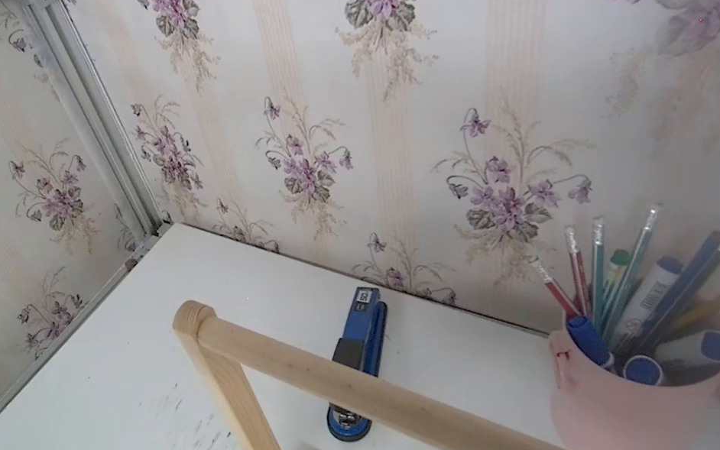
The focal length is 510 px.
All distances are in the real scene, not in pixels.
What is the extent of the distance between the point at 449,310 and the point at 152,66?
43.4cm

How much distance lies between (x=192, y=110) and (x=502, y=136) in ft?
1.156

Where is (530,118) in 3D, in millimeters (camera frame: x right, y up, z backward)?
(126, 77, -462)

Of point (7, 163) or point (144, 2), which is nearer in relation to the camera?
point (144, 2)

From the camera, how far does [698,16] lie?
384 mm

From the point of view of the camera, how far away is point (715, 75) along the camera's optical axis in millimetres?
401

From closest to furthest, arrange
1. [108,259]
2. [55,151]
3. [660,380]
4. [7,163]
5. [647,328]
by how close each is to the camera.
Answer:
[660,380], [647,328], [7,163], [55,151], [108,259]

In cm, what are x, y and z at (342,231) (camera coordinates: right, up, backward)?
(-2.7, -0.7, -62.7)

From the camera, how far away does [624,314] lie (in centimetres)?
44.5

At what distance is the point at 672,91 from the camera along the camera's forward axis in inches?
16.30

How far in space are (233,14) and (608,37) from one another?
0.315 m

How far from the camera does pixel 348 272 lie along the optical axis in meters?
0.663

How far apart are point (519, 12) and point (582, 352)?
0.231m

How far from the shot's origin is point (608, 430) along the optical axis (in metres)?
0.428

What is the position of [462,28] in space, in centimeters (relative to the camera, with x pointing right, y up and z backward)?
(7.1, 14.1, -44.0)

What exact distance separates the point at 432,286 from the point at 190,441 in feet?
1.008

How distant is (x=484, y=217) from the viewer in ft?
1.754

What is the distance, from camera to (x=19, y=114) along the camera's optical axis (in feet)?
1.946

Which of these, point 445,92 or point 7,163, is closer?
point 445,92

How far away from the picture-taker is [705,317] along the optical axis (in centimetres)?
42.1

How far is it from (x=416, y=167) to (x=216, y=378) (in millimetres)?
300

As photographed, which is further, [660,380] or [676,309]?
[676,309]

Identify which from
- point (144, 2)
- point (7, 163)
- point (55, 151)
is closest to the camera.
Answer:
point (144, 2)
